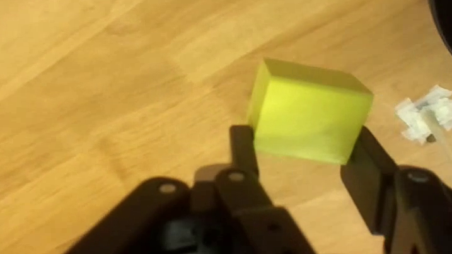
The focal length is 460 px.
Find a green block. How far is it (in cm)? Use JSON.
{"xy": [310, 101], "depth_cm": 15.1}
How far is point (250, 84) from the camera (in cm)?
36.6
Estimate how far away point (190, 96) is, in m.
0.377
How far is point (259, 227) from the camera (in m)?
0.097
